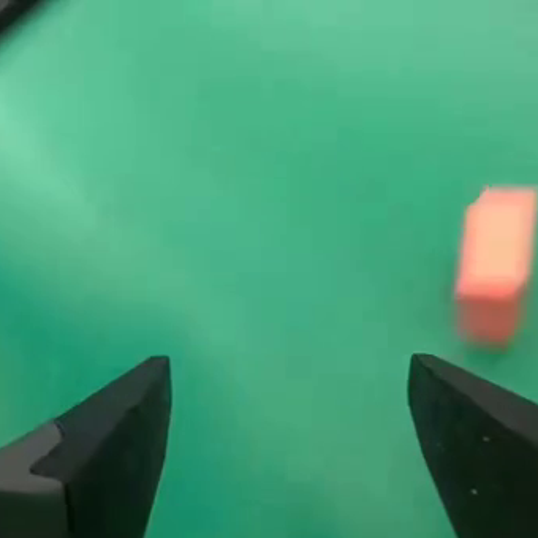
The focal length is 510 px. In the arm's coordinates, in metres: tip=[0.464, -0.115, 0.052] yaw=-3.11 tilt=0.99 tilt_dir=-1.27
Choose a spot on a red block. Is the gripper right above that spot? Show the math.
Red block: at (494, 252)
Spot straight below the gripper: (341, 442)
Offset right in the image ≈ 0.050 m
Offset up in the image ≈ 0.036 m
Image right, in the arm's axes = (cos(yaw), sin(yaw)) = (cos(-3.11), sin(-3.11)) = (-1.000, -0.032)
Image up, in the arm's axes = (-sin(yaw), cos(yaw)) = (0.032, -1.000)
Move = offset right × image right + offset up × image up = 0.050 × (-1.000, -0.032) + 0.036 × (0.032, -1.000) = (-0.049, -0.038) m
Target = tip + move = (0.464, -0.115) + (-0.049, -0.038) = (0.415, -0.153) m
Distance to move = √((-0.049)² + (-0.038)²) = 0.062 m
Lined up (within 0.02 m)? 0.062 ≥ 0.02, so no
